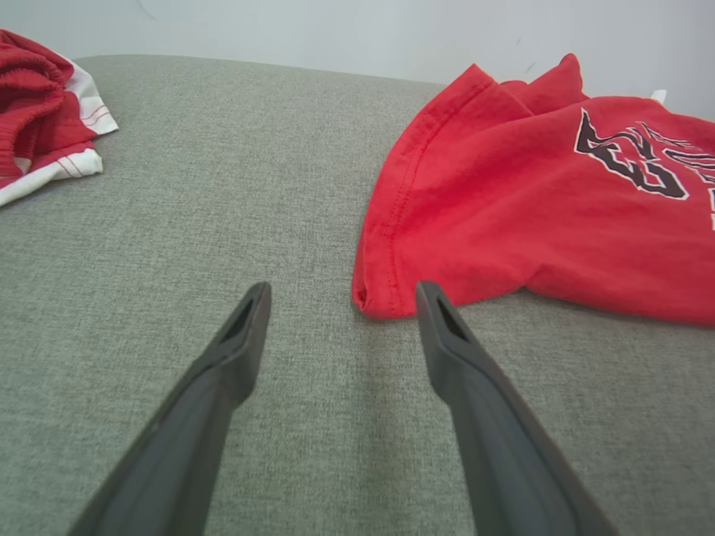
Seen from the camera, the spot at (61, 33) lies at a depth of 464 mm.
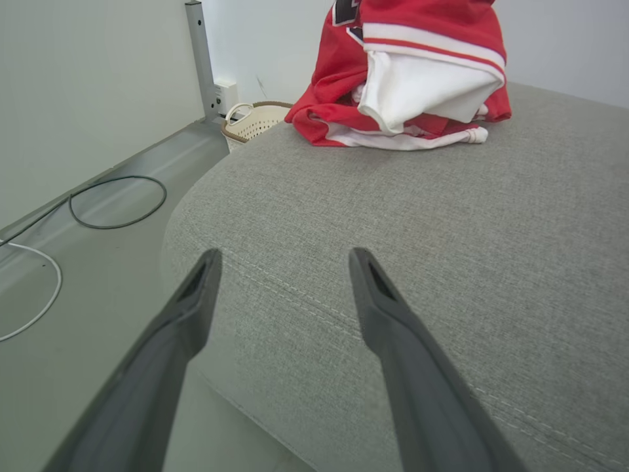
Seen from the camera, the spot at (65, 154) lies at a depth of 522 mm.
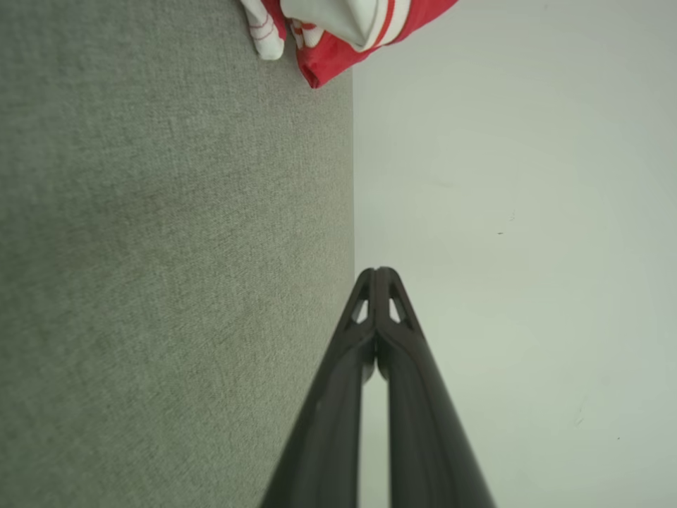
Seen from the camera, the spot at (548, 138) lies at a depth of 428 mm.
